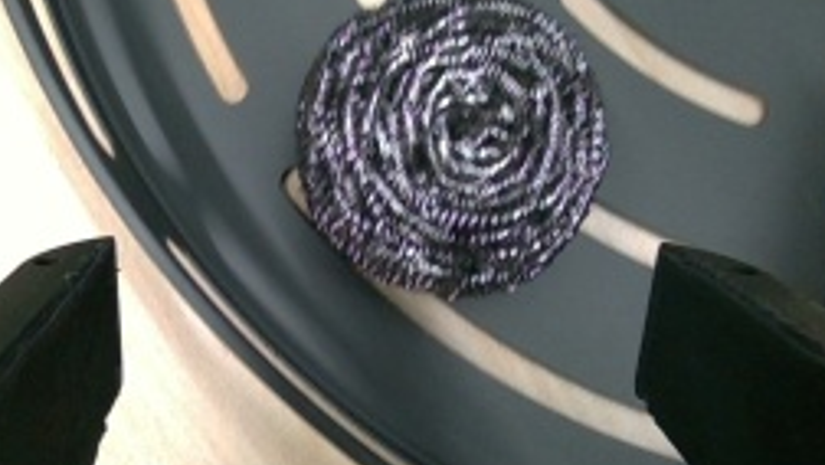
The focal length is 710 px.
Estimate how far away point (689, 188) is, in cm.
17.0
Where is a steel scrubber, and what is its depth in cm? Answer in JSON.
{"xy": [453, 139], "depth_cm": 13.2}
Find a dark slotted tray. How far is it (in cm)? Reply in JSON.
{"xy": [761, 44], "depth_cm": 17.1}
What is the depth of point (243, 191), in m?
0.171
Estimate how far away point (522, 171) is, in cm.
13.3
